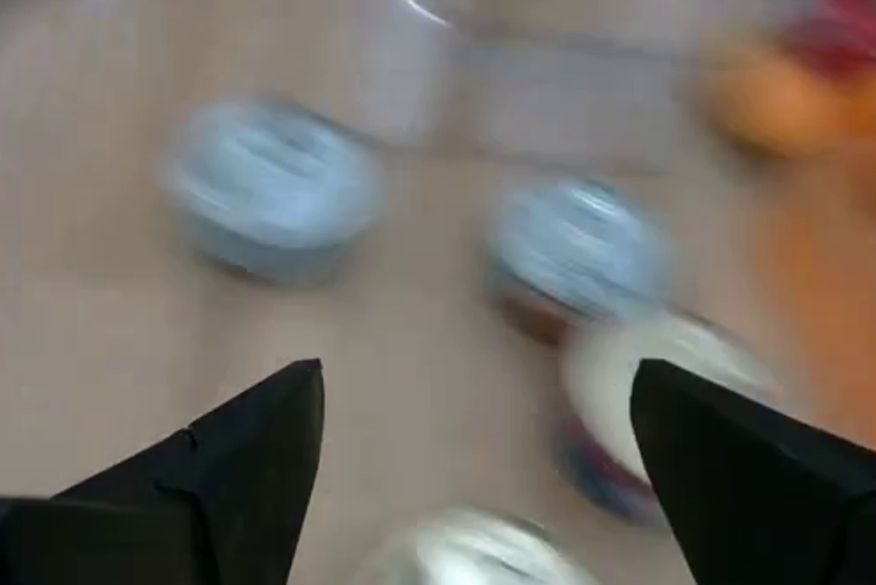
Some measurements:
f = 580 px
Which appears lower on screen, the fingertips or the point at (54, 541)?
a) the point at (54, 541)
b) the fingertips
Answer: a
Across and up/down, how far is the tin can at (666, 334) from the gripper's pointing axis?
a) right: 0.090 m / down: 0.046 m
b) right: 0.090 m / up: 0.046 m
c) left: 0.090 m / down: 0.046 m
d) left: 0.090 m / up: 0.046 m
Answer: a
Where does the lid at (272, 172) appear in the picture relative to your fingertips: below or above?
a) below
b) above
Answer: b
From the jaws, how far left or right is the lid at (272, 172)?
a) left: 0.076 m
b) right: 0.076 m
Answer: a
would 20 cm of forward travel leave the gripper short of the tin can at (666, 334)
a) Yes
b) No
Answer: b
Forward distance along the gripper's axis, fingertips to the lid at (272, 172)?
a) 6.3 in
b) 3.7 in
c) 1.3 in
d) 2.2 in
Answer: a
